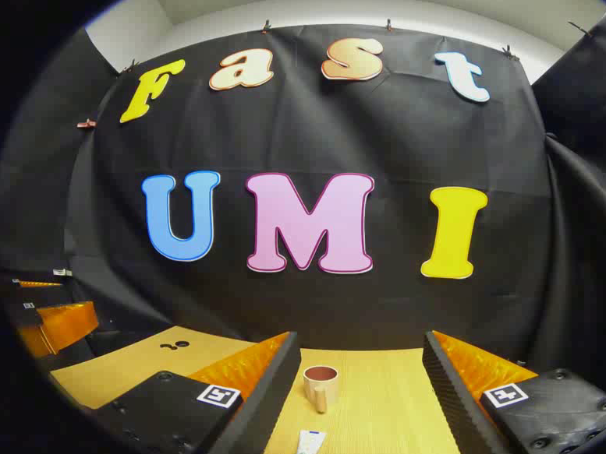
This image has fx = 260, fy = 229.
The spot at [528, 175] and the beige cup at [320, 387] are 88.5 centimetres apart.
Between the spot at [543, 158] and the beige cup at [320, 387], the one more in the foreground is the beige cup at [320, 387].
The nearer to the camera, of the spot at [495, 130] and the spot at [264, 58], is the spot at [495, 130].
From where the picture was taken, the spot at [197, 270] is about 77.2 centimetres away.
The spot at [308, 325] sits 73.5 centimetres from the camera.
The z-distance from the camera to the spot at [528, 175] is 53.1 centimetres.
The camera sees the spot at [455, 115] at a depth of 59.1 centimetres.
